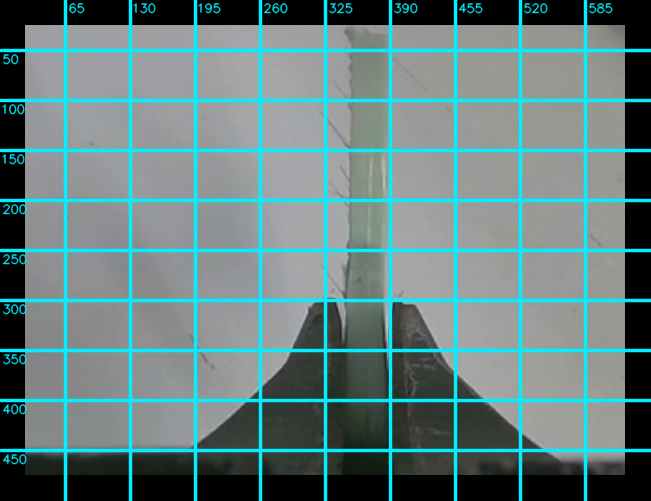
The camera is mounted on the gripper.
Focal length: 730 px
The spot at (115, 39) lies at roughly 46 cm from the camera.
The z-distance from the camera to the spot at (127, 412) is 45 cm.
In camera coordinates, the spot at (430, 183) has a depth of 43 cm.
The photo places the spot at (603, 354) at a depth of 41 cm.
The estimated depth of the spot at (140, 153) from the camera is 46 cm.
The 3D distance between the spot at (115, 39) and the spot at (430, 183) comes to 22 cm.
